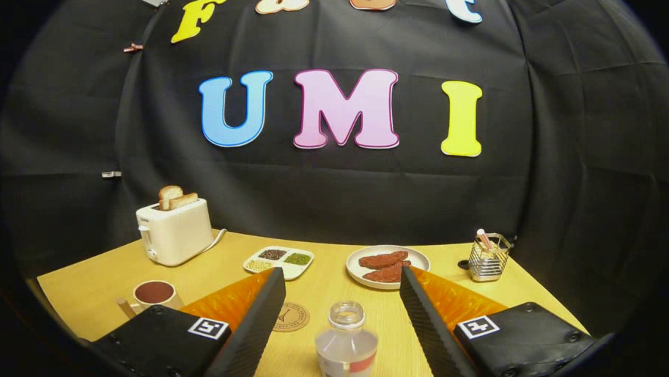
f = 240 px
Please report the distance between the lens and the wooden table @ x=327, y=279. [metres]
0.505 m
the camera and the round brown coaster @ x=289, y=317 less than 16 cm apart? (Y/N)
N
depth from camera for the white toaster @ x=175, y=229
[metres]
0.503 m
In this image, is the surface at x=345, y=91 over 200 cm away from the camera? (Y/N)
N
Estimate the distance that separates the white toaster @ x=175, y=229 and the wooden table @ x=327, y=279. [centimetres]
39.8 cm
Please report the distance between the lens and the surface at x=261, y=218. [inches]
33.1 in
